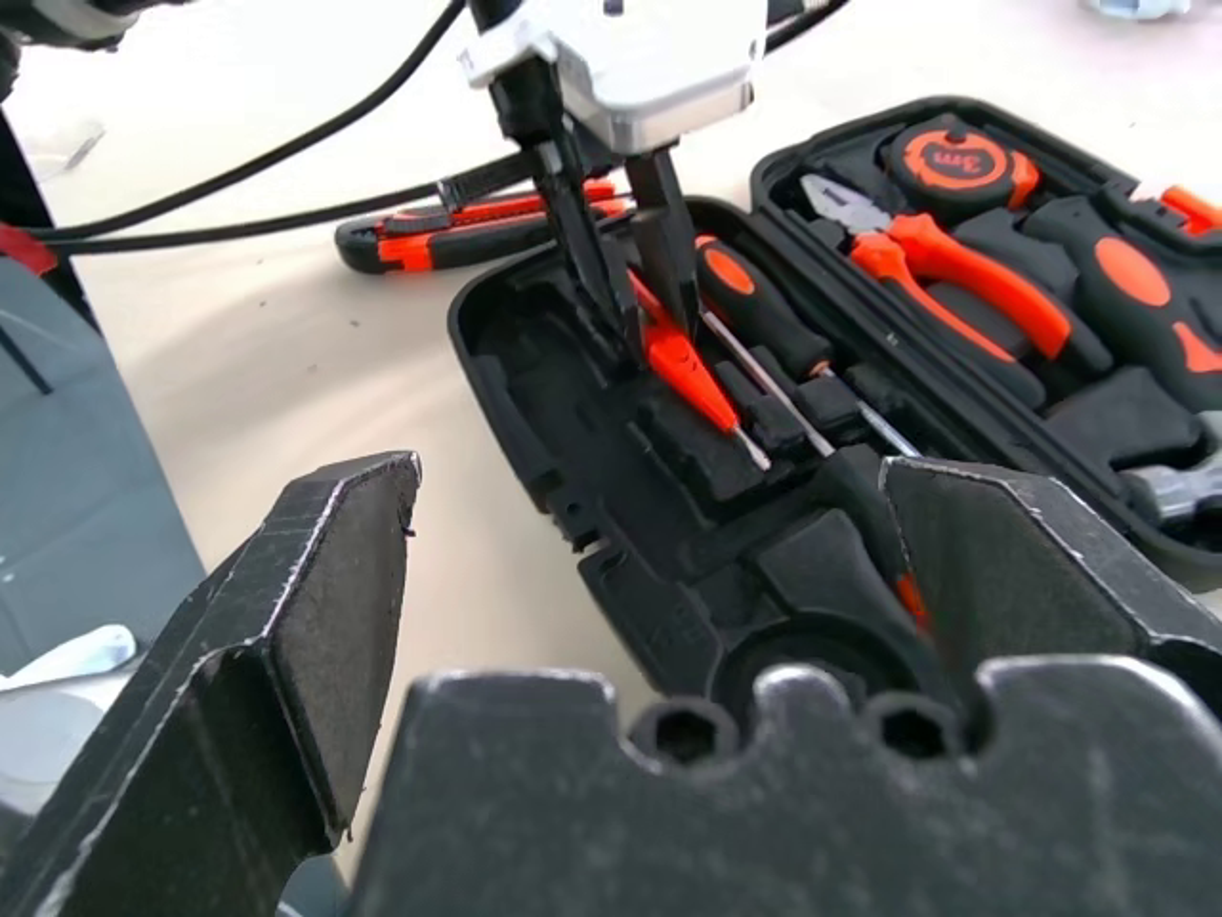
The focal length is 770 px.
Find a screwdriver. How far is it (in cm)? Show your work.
Location: (739, 291)
Edge pixels: (785, 369), (819, 335)
Size in pixels = √((819 - 785)² + (369 - 335)²) = 48 px
Physical size ≈ 1.9 cm
Depth = focal length × physical size / size in pixels = 770 × 1.9 / 48 = 30.5 cm
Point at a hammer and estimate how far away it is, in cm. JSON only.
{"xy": [1169, 495], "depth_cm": 23.8}
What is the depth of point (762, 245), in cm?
31.8
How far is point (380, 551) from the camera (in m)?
0.087
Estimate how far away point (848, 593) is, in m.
0.223
